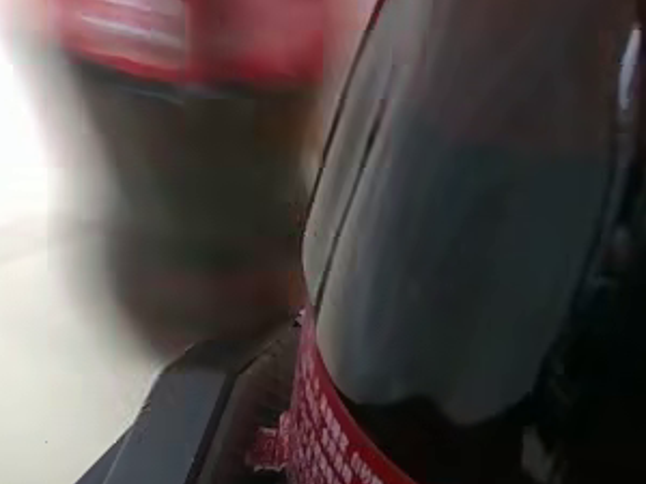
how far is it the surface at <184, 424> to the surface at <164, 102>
Around 6.8 centimetres.
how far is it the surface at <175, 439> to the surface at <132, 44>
Around 7.0 centimetres.
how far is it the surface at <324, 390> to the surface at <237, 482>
Around 1.5 centimetres.
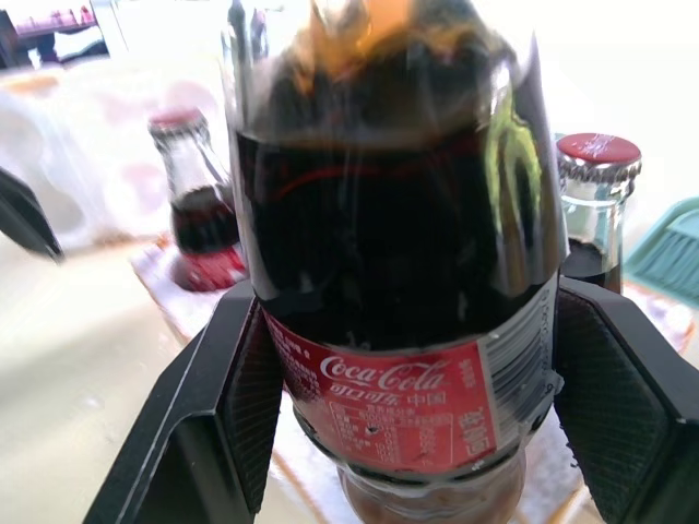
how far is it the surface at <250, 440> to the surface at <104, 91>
Around 42.0 centimetres.
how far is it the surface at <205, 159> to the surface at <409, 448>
Around 19.9 centimetres.
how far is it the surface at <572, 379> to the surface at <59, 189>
Around 48.2 centimetres.
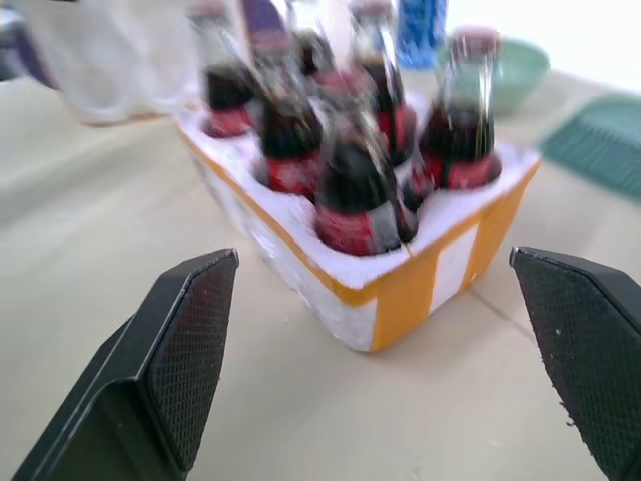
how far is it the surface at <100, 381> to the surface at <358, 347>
Around 23.3 centimetres.
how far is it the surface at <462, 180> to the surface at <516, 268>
Around 16.2 centimetres.
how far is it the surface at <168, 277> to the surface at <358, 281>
Around 14.5 centimetres.
